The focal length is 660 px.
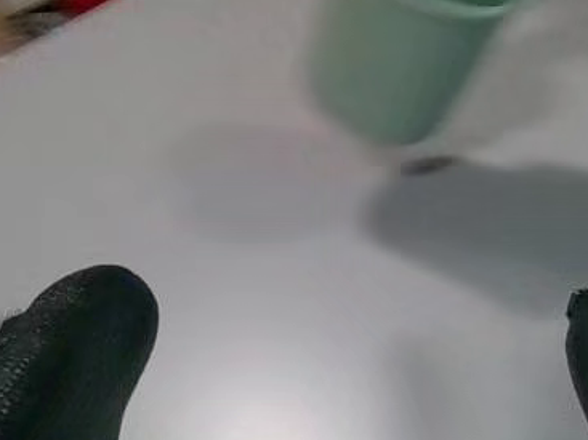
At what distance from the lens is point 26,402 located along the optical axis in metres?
0.066

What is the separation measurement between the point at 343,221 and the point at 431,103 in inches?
3.37

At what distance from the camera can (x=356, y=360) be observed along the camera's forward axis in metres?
0.270

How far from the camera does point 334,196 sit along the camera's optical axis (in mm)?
347

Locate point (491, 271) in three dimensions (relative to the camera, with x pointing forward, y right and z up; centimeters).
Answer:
(29.1, 8.9, -2.3)

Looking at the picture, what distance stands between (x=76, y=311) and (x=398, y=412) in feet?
0.629

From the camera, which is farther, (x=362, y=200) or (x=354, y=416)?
(x=362, y=200)

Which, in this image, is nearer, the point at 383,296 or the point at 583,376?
the point at 583,376

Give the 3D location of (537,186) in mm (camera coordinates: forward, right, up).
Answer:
(325, 122, 17)

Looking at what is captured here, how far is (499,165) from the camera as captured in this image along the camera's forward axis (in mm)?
341

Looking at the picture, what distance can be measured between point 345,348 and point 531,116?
0.182 m

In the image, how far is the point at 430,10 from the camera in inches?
9.18

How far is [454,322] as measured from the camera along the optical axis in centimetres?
27.4

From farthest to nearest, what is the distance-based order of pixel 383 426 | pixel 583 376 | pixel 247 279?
pixel 247 279 > pixel 383 426 > pixel 583 376

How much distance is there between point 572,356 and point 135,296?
0.067 metres

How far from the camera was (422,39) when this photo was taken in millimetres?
244

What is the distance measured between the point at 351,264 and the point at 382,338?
0.151 ft

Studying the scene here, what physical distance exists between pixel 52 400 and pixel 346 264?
0.812ft

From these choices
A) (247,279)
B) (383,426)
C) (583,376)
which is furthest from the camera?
(247,279)

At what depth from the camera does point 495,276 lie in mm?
288

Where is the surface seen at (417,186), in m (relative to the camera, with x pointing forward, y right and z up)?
(0.341, 0.064, 0.017)

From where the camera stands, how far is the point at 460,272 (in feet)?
0.965

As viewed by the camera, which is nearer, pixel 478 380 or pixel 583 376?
pixel 583 376
